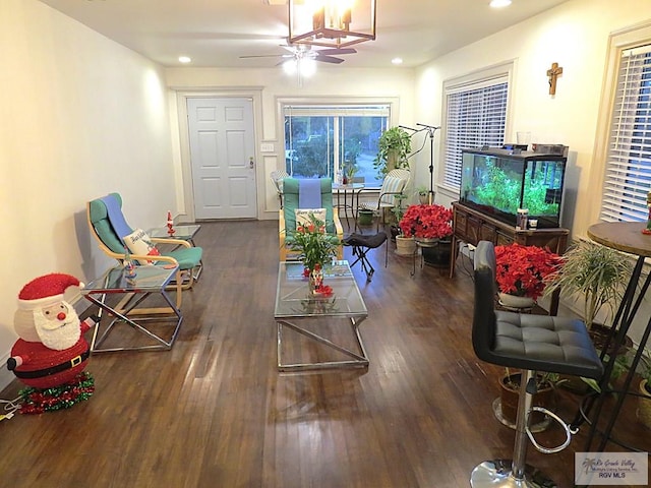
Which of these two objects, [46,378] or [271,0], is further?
[271,0]

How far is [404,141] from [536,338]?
221 inches

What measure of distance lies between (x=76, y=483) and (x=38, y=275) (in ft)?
5.69

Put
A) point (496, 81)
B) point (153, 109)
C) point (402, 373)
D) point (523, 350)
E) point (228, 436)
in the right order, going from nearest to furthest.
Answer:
point (523, 350)
point (228, 436)
point (402, 373)
point (496, 81)
point (153, 109)

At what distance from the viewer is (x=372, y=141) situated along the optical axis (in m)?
7.67

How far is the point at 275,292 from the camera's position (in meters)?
4.22

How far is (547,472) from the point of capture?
6.59 feet

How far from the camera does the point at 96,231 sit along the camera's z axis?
12.1ft

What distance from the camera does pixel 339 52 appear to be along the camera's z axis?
400 cm

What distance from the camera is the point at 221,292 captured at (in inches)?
167

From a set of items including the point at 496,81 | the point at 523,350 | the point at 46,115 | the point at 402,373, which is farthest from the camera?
the point at 496,81

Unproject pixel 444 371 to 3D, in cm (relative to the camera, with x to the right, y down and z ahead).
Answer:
(76, 81, 285)

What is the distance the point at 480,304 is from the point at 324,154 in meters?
6.31

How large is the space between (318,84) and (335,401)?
18.8 ft

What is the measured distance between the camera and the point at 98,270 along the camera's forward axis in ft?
13.7

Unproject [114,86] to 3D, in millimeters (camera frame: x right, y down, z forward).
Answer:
(-2236, -1665, 4742)

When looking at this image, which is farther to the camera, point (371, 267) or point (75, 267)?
point (371, 267)

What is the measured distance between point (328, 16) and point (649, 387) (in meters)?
2.51

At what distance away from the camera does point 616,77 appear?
3018mm

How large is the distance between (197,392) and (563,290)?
226 centimetres

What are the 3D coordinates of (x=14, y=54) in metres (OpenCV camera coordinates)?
(-2.07, -1.27, 2.99)

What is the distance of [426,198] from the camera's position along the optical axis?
6.27 meters

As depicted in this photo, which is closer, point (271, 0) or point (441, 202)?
point (271, 0)
